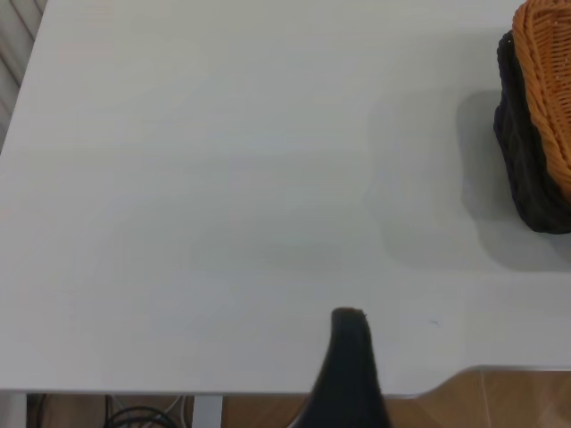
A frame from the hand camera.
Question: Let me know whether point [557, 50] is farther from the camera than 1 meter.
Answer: No.

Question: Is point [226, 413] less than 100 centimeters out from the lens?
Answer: No.

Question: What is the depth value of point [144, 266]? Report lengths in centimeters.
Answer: Roughly 50.8 centimeters.

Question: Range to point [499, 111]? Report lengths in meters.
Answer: Roughly 0.545 meters.

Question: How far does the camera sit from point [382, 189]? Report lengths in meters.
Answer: Roughly 0.545 meters.

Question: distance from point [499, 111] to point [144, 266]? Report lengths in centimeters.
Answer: Roughly 37.5 centimeters.

